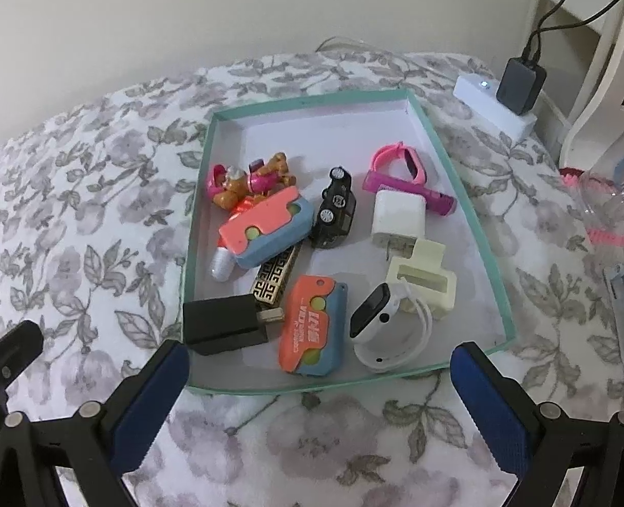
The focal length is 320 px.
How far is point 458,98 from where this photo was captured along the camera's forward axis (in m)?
0.362

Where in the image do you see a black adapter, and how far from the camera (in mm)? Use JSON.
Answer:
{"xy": [512, 94], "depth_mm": 288}

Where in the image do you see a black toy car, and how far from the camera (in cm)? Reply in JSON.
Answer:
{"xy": [337, 207], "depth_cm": 24.3}

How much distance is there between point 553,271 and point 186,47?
0.631 m

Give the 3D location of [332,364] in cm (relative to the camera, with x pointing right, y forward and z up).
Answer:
(1.3, 19.9, -7.4)

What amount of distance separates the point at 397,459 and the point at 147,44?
680 mm

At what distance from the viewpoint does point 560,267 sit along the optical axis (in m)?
0.234

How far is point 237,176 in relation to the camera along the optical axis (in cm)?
26.3

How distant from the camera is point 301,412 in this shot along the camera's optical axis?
201mm

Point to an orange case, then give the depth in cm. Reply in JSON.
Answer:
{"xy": [312, 330], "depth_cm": 20.6}

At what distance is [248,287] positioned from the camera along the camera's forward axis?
0.250 meters

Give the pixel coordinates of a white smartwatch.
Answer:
(386, 330)

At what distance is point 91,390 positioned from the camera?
0.696ft

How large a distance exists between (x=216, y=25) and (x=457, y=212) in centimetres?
48.4

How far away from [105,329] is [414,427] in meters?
0.273

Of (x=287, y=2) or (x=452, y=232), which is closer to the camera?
(x=452, y=232)

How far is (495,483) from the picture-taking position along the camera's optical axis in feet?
0.507

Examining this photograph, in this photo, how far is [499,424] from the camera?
0.069 meters

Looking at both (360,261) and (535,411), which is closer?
(535,411)

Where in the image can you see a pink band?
[396, 161]

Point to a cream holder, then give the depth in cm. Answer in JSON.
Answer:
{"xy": [424, 281], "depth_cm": 21.9}

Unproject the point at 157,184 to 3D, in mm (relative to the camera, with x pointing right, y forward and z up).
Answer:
(-176, 323, 78)

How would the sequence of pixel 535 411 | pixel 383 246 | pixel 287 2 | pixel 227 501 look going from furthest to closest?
pixel 287 2 > pixel 383 246 > pixel 227 501 > pixel 535 411
